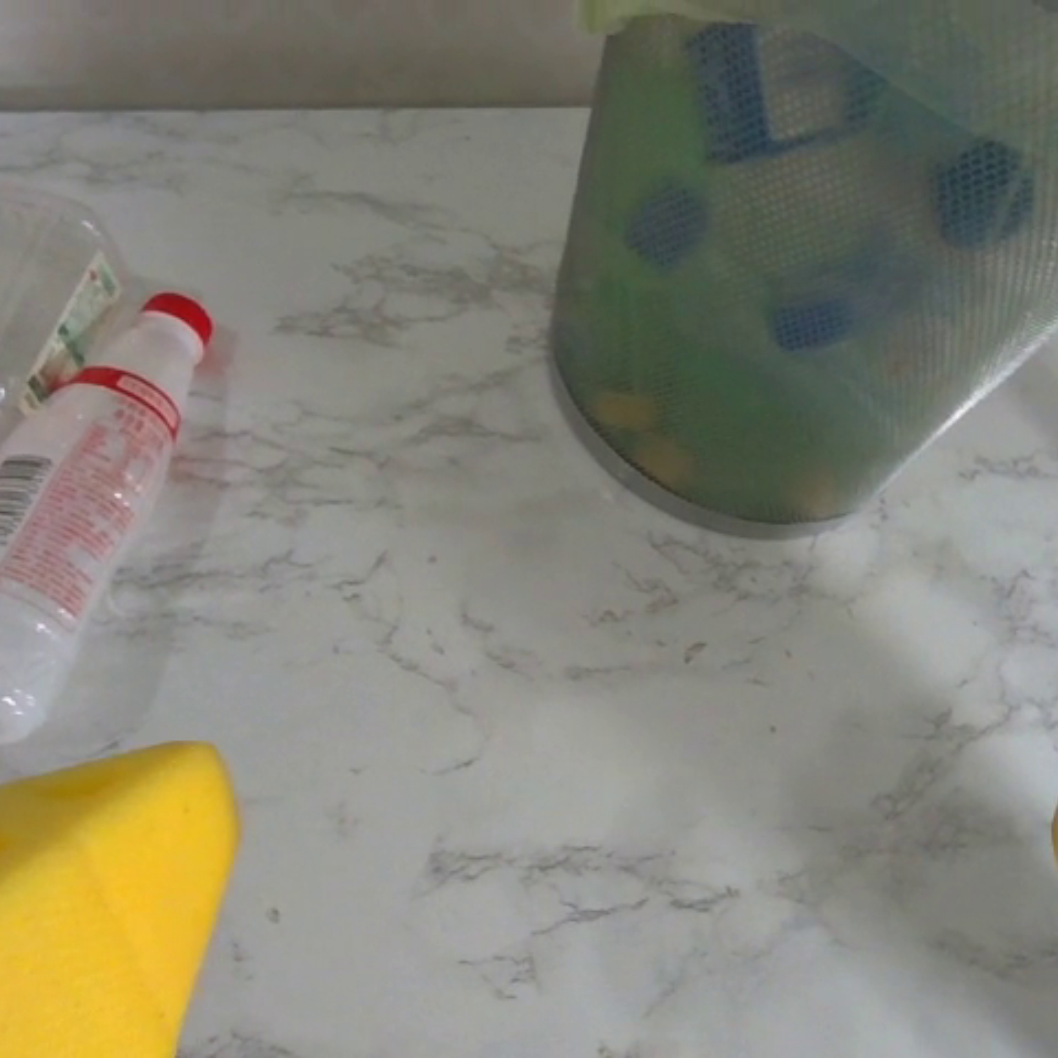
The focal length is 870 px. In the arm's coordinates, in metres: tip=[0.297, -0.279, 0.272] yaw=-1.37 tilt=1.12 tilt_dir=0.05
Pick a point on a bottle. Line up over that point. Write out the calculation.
Bottle: at (25, 567)
Where the gripper would land: (422, 988)
Offset right in the image: about -0.153 m
Offset up in the image: about 0.113 m
Image right, in the arm's axes = (cos(yaw), sin(yaw)) = (cos(-1.37), sin(-1.37)) = (0.199, -0.980)
Image up, in the arm's axes = (-sin(yaw), cos(yaw)) = (0.980, 0.199)
Move = offset right * image right + offset up * image up = -0.153 * (0.199, -0.980) + 0.113 * (0.980, 0.199) = (0.080, 0.172) m
Target = tip + move = (0.297, -0.279) + (0.080, 0.172) = (0.377, -0.107) m
Distance to move = sqrt(0.080^2 + 0.172^2) = 0.190 m
Lined up to begin with (within 0.02 m)? 0.190 >= 0.02, so no
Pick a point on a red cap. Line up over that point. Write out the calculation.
Red cap: at (186, 309)
Where the gripper would land: (422, 988)
Offset right in the image: about -0.148 m
Offset up in the image: about 0.262 m
Image right, in the arm's axes = (cos(yaw), sin(yaw)) = (cos(-1.37), sin(-1.37)) = (0.199, -0.980)
Image up, in the arm's axes = (-sin(yaw), cos(yaw)) = (0.980, 0.199)
Move = offset right * image right + offset up * image up = -0.148 * (0.199, -0.980) + 0.262 * (0.980, 0.199) = (0.227, 0.197) m
Target = tip + move = (0.297, -0.279) + (0.227, 0.197) = (0.524, -0.082) m
Distance to move = sqrt(0.227^2 + 0.197^2) = 0.301 m
Lined up to begin with (within 0.02 m)? 0.301 >= 0.02, so no
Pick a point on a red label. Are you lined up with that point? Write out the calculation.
Red label: at (142, 391)
Where the gripper would land: (422, 988)
Offset right in the image: about -0.146 m
Offset up in the image: about 0.201 m
Image right, in the arm's axes = (cos(yaw), sin(yaw)) = (cos(-1.37), sin(-1.37)) = (0.199, -0.980)
Image up, in the arm's axes = (-sin(yaw), cos(yaw)) = (0.980, 0.199)
Move = offset right * image right + offset up * image up = -0.146 * (0.199, -0.980) + 0.201 * (0.980, 0.199) = (0.168, 0.183) m
Target = tip + move = (0.297, -0.279) + (0.168, 0.183) = (0.465, -0.096) m
Distance to move = sqrt(0.168^2 + 0.183^2) = 0.248 m
Lined up (within 0.02 m)? 0.248 >= 0.02, so no
